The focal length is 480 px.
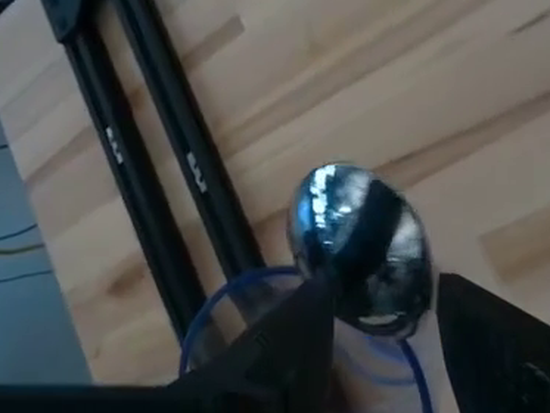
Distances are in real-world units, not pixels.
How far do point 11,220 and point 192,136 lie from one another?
1.786 m

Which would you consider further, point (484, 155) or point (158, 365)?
point (158, 365)

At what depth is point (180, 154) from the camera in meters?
0.329

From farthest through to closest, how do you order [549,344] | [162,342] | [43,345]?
[43,345]
[162,342]
[549,344]

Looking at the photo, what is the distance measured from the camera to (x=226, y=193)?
1.055ft

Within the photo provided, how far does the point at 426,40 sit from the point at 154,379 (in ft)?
1.003

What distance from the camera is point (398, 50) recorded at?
10.73 inches

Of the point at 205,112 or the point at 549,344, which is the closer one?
the point at 549,344

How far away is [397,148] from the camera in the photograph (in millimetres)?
275

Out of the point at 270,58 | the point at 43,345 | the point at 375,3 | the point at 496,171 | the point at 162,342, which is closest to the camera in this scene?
the point at 496,171

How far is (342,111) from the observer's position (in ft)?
0.956

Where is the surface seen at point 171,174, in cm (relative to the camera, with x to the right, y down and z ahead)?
(-7.2, -2.3, 35.7)

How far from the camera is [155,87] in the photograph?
1.101 feet

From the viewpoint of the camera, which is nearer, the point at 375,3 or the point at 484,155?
the point at 484,155

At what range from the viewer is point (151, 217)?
0.346m

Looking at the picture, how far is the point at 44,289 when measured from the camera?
174.4 centimetres

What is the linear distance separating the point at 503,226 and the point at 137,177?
245mm

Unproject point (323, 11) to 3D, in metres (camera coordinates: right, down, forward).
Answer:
(0.031, -0.121, 0.296)

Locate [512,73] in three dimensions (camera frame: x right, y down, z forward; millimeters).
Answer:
(127, -72, 241)

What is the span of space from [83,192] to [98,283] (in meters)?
0.073

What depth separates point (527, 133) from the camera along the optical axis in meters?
0.238

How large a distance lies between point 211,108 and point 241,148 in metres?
0.037

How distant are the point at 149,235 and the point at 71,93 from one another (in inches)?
5.72
